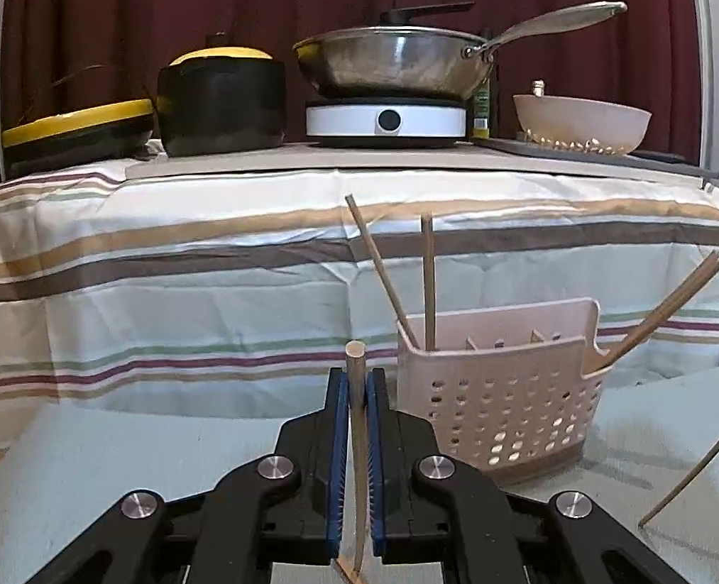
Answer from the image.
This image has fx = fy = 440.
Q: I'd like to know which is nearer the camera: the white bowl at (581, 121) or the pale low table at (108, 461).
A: pale low table
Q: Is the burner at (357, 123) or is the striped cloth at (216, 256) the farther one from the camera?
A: burner
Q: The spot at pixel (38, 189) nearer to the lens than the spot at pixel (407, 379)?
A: no
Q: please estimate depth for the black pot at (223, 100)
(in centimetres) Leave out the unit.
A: 58.1
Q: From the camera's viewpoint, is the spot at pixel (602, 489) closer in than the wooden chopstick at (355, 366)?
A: no
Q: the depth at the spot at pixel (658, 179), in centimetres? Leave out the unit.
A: 52.3
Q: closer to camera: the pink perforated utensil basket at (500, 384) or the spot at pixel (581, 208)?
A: pink perforated utensil basket at (500, 384)
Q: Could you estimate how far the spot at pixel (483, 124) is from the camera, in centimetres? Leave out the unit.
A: 84.6
